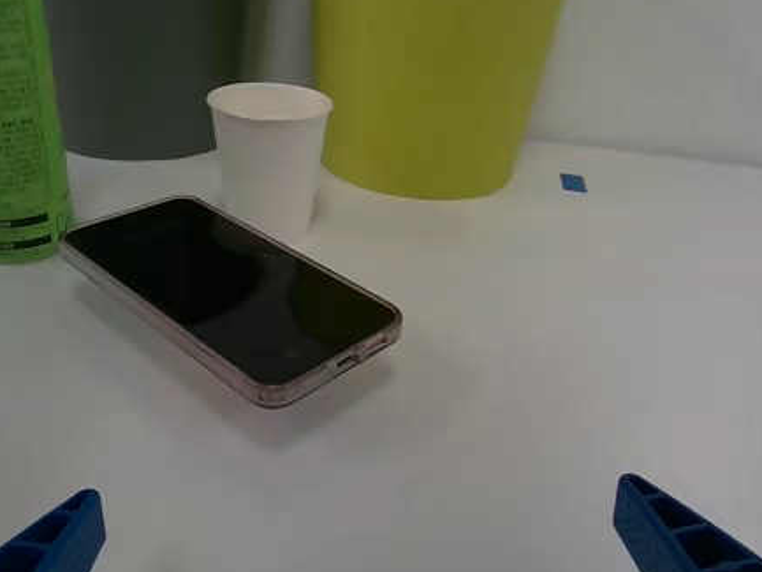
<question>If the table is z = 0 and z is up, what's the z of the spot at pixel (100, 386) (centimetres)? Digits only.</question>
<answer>0.0</answer>
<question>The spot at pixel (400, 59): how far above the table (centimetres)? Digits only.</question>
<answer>9.8</answer>
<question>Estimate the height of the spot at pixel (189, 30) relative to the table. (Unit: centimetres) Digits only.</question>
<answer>9.5</answer>
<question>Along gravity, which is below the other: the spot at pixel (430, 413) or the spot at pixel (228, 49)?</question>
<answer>spot at pixel (430, 413)</answer>
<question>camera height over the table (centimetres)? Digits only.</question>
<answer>19.7</answer>
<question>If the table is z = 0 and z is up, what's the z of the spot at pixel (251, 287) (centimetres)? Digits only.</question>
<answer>3.8</answer>
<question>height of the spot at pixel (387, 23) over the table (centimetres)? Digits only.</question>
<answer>11.9</answer>
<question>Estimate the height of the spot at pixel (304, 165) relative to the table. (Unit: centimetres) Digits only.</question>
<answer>5.1</answer>
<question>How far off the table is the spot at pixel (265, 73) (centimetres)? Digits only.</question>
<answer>3.3</answer>
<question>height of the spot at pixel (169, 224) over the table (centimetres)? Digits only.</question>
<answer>3.9</answer>
